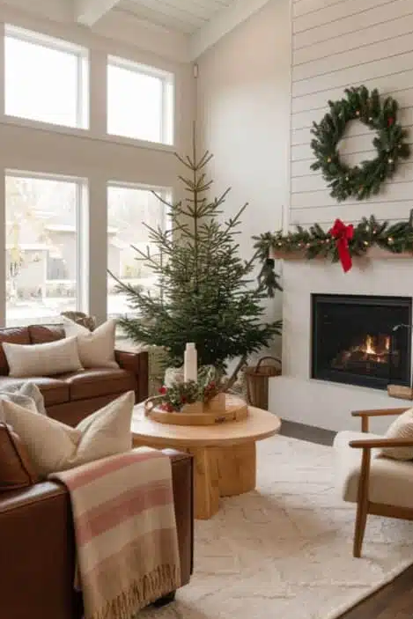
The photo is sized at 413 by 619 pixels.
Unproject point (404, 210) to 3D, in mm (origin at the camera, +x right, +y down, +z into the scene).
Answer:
(1649, -823, 5117)

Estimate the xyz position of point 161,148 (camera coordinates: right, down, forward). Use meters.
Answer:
(-0.53, -1.91, 7.23)

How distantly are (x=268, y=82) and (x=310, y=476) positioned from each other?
437 centimetres

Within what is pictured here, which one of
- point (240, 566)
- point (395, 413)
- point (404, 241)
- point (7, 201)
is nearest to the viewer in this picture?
point (240, 566)

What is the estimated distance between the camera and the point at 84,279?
6.66m

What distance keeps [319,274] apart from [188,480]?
11.3 ft

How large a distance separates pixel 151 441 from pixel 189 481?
83cm

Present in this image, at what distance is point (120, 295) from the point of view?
7.08m

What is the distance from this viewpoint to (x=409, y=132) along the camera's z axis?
16.6 ft

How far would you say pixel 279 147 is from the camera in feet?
21.7

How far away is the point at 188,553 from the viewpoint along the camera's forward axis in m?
2.69

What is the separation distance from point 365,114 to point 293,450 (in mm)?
2883

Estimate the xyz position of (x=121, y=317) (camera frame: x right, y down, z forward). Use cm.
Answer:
(-93, 8, 671)

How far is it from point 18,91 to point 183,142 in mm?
2135

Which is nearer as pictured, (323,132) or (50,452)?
(50,452)

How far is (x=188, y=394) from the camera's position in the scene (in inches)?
151

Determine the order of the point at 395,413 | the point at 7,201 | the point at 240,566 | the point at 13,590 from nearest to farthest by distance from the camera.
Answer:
the point at 13,590, the point at 240,566, the point at 395,413, the point at 7,201

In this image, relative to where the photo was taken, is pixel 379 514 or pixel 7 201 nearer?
pixel 379 514

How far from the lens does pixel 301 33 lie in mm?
5806

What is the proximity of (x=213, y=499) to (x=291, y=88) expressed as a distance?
13.4 ft

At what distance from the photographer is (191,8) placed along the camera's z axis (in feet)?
22.4

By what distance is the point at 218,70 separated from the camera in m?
7.25

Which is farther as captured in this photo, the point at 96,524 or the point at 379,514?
the point at 379,514
